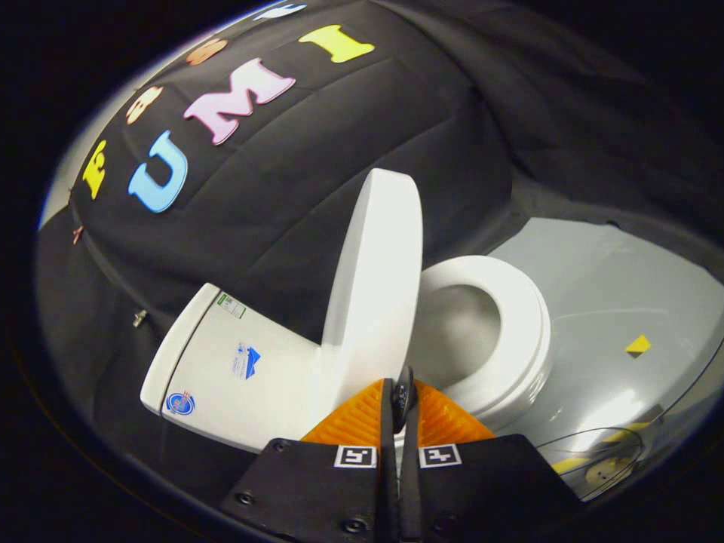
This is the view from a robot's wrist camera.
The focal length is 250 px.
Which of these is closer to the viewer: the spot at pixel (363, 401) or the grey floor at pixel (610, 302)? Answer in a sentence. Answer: Between the spot at pixel (363, 401) and the grey floor at pixel (610, 302), the one more in the foreground is the spot at pixel (363, 401).
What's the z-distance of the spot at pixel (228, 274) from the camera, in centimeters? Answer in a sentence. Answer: The spot at pixel (228, 274) is at a depth of 89.2 cm.
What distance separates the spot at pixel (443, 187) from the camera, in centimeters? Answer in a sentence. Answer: The spot at pixel (443, 187) lies at roughly 81.4 cm from the camera.
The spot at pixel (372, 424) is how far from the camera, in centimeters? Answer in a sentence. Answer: The camera is separated from the spot at pixel (372, 424) by 8.6 cm.
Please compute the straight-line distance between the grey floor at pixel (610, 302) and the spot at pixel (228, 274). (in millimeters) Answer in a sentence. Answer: In the real scene, the grey floor at pixel (610, 302) and the spot at pixel (228, 274) are separated by 1279 mm, point to point.
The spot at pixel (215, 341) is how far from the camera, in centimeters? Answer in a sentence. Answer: Along the camera's viewing axis, the spot at pixel (215, 341) is 39.6 cm out.
